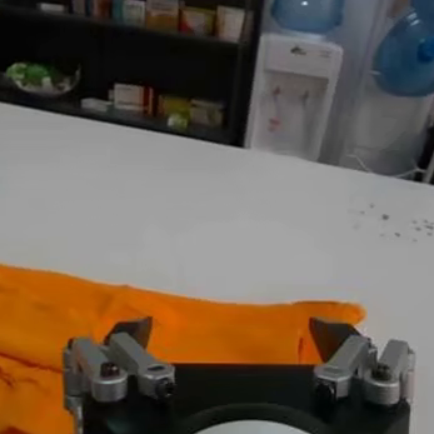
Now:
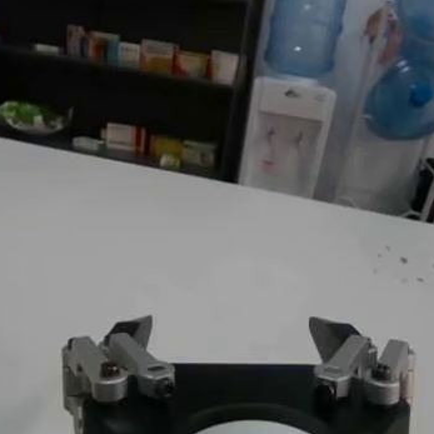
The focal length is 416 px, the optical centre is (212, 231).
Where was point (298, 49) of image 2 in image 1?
[305, 3]
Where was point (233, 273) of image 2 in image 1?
[225, 229]
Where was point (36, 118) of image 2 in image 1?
[45, 79]
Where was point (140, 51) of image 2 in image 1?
[145, 8]
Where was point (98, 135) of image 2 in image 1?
[106, 96]
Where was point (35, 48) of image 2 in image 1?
[40, 7]
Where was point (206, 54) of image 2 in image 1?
[212, 10]
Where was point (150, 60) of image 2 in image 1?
[155, 17]
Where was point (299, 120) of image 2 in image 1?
[305, 78]
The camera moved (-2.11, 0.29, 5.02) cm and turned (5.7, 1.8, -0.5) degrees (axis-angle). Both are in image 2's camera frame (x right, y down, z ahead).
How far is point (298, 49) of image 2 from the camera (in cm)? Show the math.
Match in image 1: (305, 3)
Lens distortion: small
With the camera's turn undone = (305, 3) rotated by (-5.7, -1.8, 0.5) degrees = (289, 56)
Disparity in x = 289 - 298 = -9 px, too small to triangulate
Depth ≈ 146.4 cm
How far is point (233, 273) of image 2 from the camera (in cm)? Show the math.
Match in image 1: (225, 229)
Lens distortion: small
With the camera's turn undone = (225, 229) rotated by (-5.7, -1.8, 0.5) degrees = (212, 271)
Disparity in x = 212 - 233 = -21 px
Pixels from centre = 212 - 212 = 0 px
Depth = (focal length · move right - pixels from centre · move ahead) / disparity = (416 · (-2.11) - 0 · 5.02) / (-21) = (-877.76 - 0) / (-21) = -877.76 / (-21) = 41.8 cm
